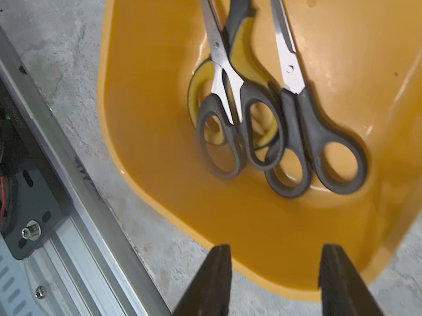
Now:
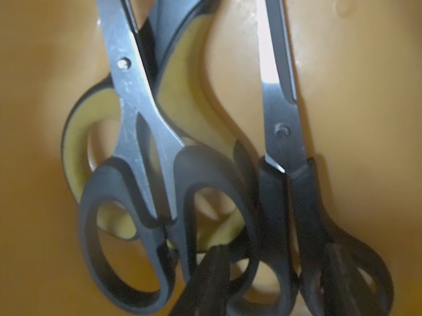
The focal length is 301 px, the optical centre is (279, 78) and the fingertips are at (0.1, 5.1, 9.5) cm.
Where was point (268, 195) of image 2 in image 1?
[290, 106]
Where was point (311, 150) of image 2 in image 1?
[306, 78]
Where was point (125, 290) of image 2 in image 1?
[219, 173]
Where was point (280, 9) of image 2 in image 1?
[284, 4]
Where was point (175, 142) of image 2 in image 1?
[239, 80]
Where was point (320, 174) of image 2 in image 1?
[313, 92]
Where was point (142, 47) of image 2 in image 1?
[223, 38]
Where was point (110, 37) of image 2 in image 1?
[209, 34]
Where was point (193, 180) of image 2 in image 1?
[249, 97]
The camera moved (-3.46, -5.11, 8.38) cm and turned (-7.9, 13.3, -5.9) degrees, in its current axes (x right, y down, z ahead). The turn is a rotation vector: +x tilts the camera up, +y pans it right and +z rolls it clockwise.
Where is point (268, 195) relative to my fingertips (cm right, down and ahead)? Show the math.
In image 1: (290, 106)
Lens distortion: small
With the camera's turn undone = (290, 106) rotated by (7.9, -13.3, 5.9) degrees = (219, 62)
Parallax in y = 62 − 195 = -133 px
Pixels from centre = 62 − 78 = -16 px
Depth = (focal length × move down − pixels from centre × move ahead) ÷ parallax = (301 × (-5.11) − (-16) × 8.38) ÷ (-133) = (-1538.11 − (-134.08)) ÷ (-133) = -1404.03 ÷ (-133) = 10.6 cm
Right of the camera ≈ -0.4 cm
Down from the camera ≈ 3.8 cm
From the fingertips = (right, down, depth) − fingertips = (-0.4, 3.8, 10.6) − (0.1, 5.1, 9.5) = (-0.5, -1.3, 1.1) cm
Would closing now pinch that exact spot? no
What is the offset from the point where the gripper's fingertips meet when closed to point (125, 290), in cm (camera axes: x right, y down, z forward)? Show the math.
In image 1: (219, 173)
Lens distortion: small
With the camera's turn undone = (219, 173) rotated by (7.9, -13.3, 5.9) degrees = (137, 124)
Parallax in y = 124 − 290 = -166 px
Pixels from centre = 124 − 78 = 46 px
Depth = (focal length × move down − pixels from centre × move ahead) ÷ parallax = (301 × (-5.11) − 46 × 8.38) ÷ (-166) = (-1538.11 − 385.48) ÷ (-166) = -1923.59 ÷ (-166) = 11.6 cm
Right of the camera ≈ -5.9 cm
Down from the camera ≈ 7.6 cm
From the fingertips = (right, down, depth) − fingertips = (-5.9, 7.6, 11.6) − (0.1, 5.1, 9.5) = (-6.0, 2.5, 2.1) cm
Would closing now pinch that exact spot? no
